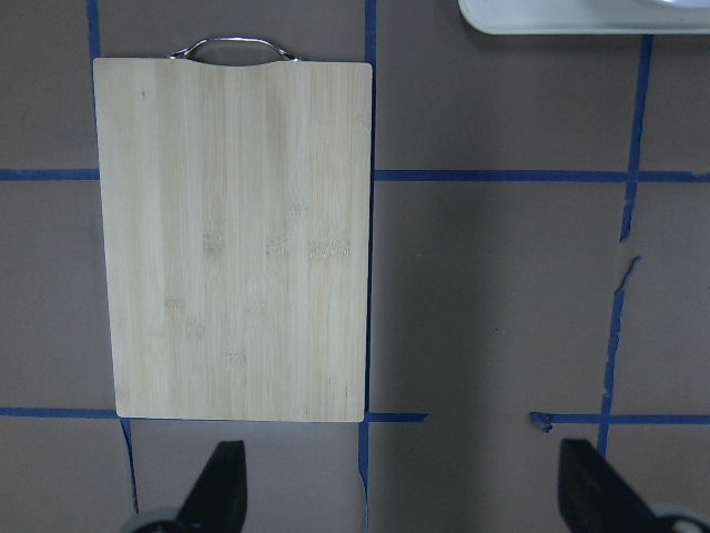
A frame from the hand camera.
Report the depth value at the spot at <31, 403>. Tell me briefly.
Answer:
Measured from the camera, the spot at <31, 403> is 51.0 centimetres away.
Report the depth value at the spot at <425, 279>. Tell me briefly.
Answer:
Measured from the camera, the spot at <425, 279> is 48.3 centimetres away.
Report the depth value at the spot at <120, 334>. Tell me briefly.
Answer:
Measured from the camera, the spot at <120, 334> is 48.9 centimetres away.
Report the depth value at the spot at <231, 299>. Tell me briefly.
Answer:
Measured from the camera, the spot at <231, 299> is 48.0 centimetres away.
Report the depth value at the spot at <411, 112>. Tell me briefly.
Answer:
Measured from the camera, the spot at <411, 112> is 45.4 centimetres away.
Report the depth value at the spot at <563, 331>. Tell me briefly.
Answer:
Measured from the camera, the spot at <563, 331> is 49.1 centimetres away.
